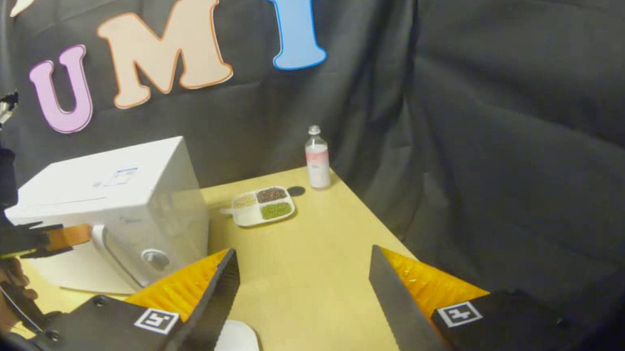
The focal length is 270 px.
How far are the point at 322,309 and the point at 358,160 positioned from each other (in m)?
0.639

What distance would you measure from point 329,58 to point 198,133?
1.536 ft

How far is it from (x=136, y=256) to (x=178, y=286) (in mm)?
317

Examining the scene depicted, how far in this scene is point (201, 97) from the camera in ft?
2.093

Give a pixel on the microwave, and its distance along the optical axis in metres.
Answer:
[121, 188], 0.308 metres

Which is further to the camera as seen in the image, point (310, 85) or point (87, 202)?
point (310, 85)

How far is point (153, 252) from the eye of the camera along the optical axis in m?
0.317

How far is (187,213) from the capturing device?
44.0 centimetres

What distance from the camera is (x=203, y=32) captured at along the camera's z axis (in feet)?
1.776

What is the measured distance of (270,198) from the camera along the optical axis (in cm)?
68.3

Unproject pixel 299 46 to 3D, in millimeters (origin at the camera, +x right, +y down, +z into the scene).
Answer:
(-34, -414, 647)

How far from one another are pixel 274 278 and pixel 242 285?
0.062 m

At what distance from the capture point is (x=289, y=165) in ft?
2.730

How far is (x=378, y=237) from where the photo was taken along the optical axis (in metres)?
0.510

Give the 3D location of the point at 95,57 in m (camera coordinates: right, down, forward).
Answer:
(-0.624, -0.360, 0.464)

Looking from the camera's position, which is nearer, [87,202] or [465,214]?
[87,202]

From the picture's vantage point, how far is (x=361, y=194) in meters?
1.001

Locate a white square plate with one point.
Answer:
(235, 349)

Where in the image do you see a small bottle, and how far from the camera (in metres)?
(316, 158), 0.669 metres

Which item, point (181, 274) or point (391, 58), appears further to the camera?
point (391, 58)
